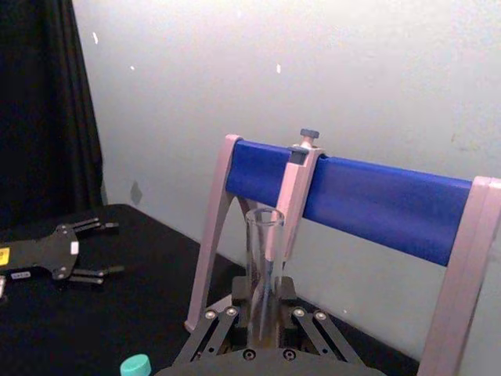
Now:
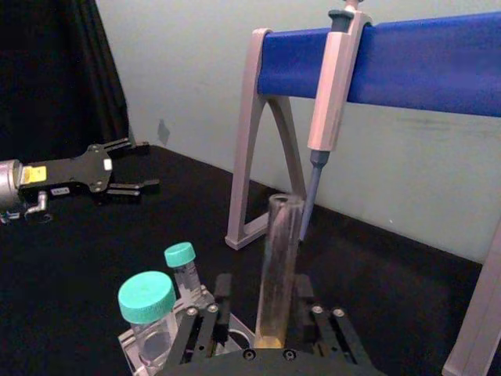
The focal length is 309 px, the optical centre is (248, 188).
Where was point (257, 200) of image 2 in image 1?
[221, 279]
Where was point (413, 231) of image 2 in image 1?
[365, 324]
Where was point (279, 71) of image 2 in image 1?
[246, 176]
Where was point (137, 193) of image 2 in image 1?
[100, 280]
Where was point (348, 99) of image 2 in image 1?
[304, 216]
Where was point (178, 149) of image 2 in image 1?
[149, 212]
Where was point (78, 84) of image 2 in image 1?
[56, 138]
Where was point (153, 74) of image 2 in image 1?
[132, 139]
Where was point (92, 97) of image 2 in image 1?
[68, 152]
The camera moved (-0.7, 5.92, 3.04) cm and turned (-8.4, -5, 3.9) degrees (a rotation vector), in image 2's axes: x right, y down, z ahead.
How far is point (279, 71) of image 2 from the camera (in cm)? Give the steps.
Match in image 1: (246, 176)
Lens distortion: small
Without the rotation = (246, 176) rotated by (8.4, 5, -3.9) degrees = (271, 129)
Shift in y = 129 - 71 = 58 px
Pixels from centre = 129 - 188 = -59 px
Depth = (focal length × move down - pixels from centre × move ahead) / shift = (309 × 5.92 - (-59) × 3.04) / 58 = (1829.28 - (-179.36)) / 58 = 2008.64 / 58 = 34.6 cm
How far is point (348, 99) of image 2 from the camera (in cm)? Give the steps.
Match in image 1: (304, 216)
Lens distortion: small
Without the rotation = (304, 216) rotated by (8.4, 5, -3.9) degrees = (333, 166)
Shift in y = 166 - 99 = 67 px
Pixels from centre = 166 - 188 = -22 px
Depth = (focal length × move down - pixels from centre × move ahead) / shift = (309 × 5.92 - (-22) × 3.04) / 67 = (1829.28 - (-66.88)) / 67 = 1896.16 / 67 = 28.3 cm
